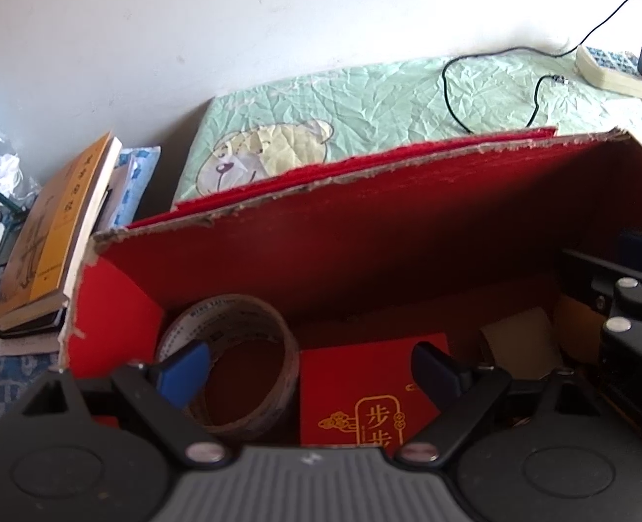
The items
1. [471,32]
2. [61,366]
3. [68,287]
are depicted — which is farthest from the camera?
[471,32]

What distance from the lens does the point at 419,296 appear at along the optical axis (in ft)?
0.792

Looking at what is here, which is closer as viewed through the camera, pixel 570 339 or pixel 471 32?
pixel 570 339

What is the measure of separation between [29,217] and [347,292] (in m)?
0.488

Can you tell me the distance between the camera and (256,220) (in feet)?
0.533

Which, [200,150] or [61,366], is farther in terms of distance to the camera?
[200,150]

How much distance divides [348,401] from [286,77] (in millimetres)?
465

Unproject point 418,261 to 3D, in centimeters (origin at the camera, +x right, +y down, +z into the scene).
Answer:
(5.6, 0.0, 20.7)

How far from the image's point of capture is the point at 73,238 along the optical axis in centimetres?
31.7

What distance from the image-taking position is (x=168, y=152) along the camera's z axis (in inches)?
22.62

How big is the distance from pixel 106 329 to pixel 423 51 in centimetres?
52.6

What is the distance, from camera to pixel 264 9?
1.309ft

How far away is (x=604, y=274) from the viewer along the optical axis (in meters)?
0.094

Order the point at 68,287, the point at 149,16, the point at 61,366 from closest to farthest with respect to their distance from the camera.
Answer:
the point at 61,366, the point at 68,287, the point at 149,16

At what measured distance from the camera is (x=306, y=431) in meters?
0.169

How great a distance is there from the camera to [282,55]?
0.459 m

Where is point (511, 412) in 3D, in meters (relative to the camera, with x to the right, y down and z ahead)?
(0.052, 0.041, 0.083)

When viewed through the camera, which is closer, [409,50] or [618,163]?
[618,163]

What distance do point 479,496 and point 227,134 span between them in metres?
0.447

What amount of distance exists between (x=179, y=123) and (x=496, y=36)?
20.50 inches

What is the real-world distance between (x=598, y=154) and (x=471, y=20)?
39.9 cm

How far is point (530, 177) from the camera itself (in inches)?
6.31

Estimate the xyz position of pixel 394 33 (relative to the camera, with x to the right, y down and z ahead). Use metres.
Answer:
(0.106, -0.321, 0.436)
